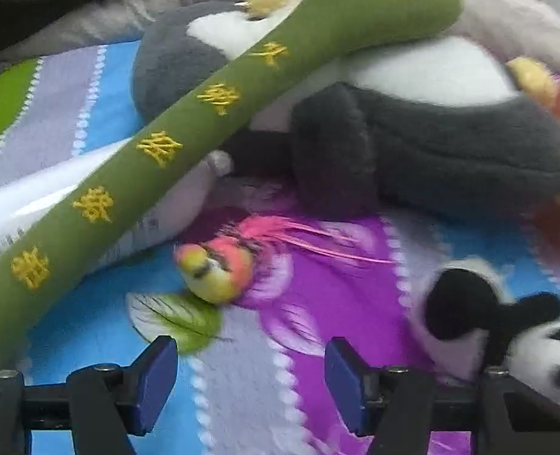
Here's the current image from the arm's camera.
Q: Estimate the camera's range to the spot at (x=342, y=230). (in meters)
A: 0.262 meters
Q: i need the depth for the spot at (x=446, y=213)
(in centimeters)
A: 26.3 centimeters
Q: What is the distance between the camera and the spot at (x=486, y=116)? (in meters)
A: 0.228 meters
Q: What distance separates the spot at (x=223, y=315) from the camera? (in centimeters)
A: 21.0 centimeters
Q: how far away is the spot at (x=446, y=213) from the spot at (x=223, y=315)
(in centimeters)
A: 14.7 centimeters
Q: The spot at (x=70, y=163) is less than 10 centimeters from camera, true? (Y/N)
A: N
